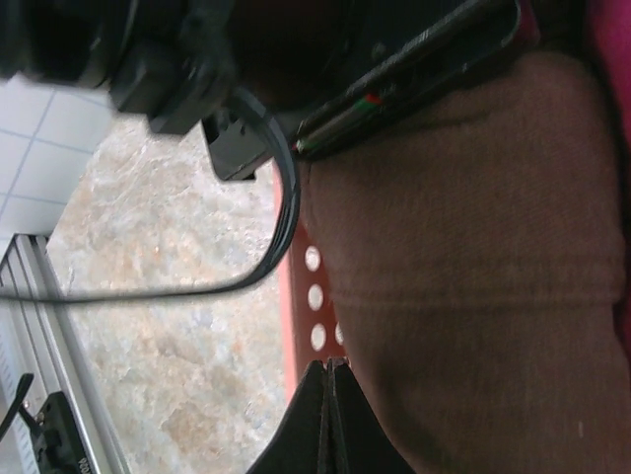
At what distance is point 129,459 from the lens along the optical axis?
0.32m

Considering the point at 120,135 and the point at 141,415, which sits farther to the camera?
the point at 120,135

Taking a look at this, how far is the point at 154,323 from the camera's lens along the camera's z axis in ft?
1.03

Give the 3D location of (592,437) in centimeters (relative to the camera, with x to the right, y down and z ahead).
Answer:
(5.6, 4.1, 7.9)

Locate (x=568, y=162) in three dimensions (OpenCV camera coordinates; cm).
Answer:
(5.7, -1.7, 8.7)

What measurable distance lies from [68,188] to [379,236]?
1.604 feet

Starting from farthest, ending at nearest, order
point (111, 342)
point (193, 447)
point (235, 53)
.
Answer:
point (111, 342) → point (193, 447) → point (235, 53)

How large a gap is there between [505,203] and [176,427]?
0.29 meters

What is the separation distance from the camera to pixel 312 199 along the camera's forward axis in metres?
0.12

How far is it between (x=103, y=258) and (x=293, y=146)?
332 mm

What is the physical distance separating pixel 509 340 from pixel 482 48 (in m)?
0.06

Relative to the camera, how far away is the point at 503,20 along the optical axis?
0.07 metres

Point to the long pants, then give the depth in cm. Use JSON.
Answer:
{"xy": [473, 276], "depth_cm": 8.4}

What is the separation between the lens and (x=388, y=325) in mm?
94

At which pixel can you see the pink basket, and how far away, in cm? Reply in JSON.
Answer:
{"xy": [313, 296], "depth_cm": 14.8}

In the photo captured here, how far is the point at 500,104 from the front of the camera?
0.291 feet

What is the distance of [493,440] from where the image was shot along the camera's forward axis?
0.08 m

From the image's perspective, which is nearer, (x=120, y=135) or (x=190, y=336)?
(x=190, y=336)

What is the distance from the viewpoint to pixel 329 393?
7.4 centimetres
